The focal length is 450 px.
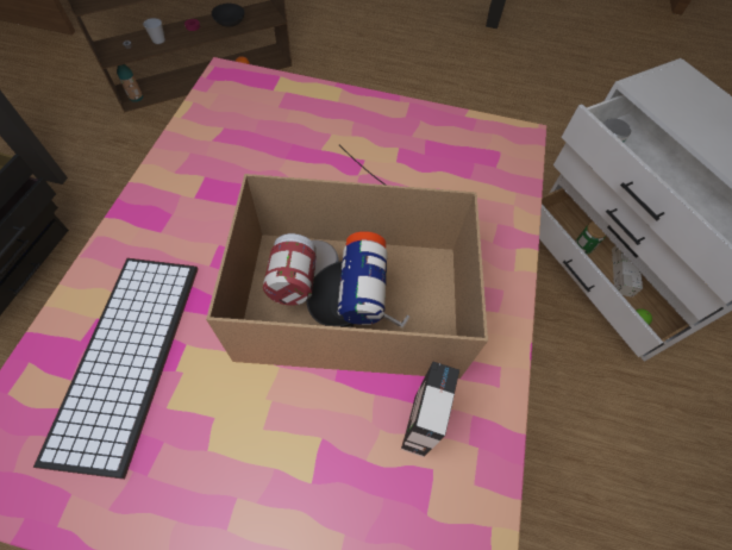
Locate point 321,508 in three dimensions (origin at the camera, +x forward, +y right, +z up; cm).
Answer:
(65.5, -6.3, -33.6)

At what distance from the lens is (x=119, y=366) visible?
729 millimetres

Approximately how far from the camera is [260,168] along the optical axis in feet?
3.186

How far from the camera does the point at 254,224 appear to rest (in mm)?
812

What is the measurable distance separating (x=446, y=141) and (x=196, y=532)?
2.896 ft

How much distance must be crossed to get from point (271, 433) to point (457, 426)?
0.291 meters

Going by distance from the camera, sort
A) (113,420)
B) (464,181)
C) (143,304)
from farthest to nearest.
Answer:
(464,181), (143,304), (113,420)

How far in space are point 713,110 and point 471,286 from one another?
1.159 m

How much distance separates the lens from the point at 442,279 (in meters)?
0.851

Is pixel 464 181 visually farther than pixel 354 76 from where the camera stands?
No

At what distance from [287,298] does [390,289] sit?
206 mm

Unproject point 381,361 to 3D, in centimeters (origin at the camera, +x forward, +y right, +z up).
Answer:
(70.9, 2.4, -13.4)

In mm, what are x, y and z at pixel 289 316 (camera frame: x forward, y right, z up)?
(800, -134, -72)

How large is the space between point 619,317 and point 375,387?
3.820 feet

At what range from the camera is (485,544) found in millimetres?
641

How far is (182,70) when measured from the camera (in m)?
2.397

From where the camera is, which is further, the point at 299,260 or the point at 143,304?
the point at 143,304

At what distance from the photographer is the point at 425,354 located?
670 millimetres

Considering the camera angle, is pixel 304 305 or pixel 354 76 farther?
pixel 354 76

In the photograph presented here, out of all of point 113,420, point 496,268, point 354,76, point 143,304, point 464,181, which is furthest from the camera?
point 354,76

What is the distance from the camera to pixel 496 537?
0.646 meters

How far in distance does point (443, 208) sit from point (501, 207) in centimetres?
22.7

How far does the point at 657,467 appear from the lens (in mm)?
1513
